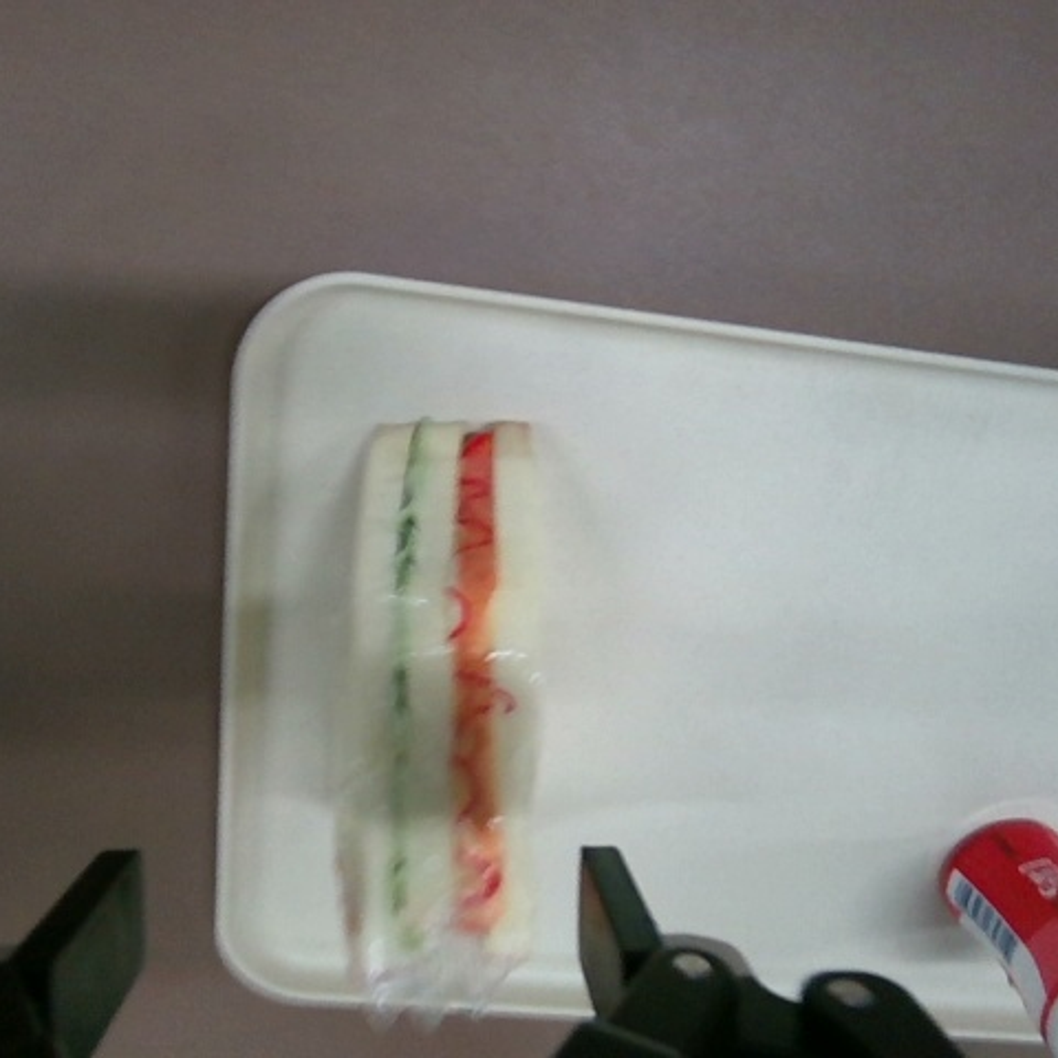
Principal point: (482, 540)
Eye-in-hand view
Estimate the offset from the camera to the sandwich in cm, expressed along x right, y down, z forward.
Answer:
(-0.9, 3.8, 19.9)
